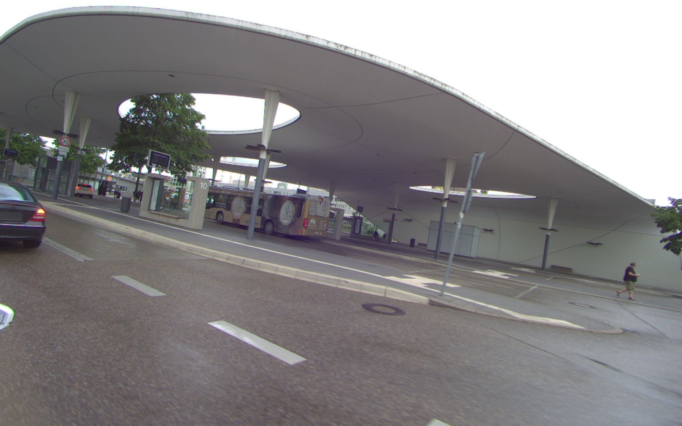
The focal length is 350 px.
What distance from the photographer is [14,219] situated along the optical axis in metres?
6.69

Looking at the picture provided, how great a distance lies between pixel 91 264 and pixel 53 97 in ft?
84.4

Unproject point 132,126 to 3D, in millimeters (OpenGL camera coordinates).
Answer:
(-14365, 6314, -23972)

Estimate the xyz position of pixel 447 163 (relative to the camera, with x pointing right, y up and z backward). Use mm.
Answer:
(7196, 3893, -24182)

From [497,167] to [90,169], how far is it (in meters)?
70.8

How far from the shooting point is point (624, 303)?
1501 centimetres

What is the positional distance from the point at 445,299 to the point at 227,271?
208 inches

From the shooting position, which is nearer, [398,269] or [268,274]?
[268,274]

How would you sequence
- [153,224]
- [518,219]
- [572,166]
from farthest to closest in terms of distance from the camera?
[518,219], [572,166], [153,224]

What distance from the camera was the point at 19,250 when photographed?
778 cm

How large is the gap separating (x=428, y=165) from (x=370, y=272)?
17.7 meters

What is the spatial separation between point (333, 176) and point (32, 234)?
34097 millimetres

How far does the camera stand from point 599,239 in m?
37.9

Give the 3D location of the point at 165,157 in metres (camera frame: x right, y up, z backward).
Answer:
(-10.37, 3.67, -20.56)

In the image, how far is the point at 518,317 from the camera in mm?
7900

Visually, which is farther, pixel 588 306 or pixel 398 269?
pixel 398 269

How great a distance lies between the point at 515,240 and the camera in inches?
1681

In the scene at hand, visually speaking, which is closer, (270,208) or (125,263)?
(125,263)

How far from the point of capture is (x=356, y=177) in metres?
38.0

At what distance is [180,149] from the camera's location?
990 inches

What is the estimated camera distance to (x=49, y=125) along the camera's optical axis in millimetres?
38344

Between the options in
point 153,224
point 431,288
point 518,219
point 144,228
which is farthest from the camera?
point 518,219

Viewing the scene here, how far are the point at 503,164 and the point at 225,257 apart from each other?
1970 centimetres
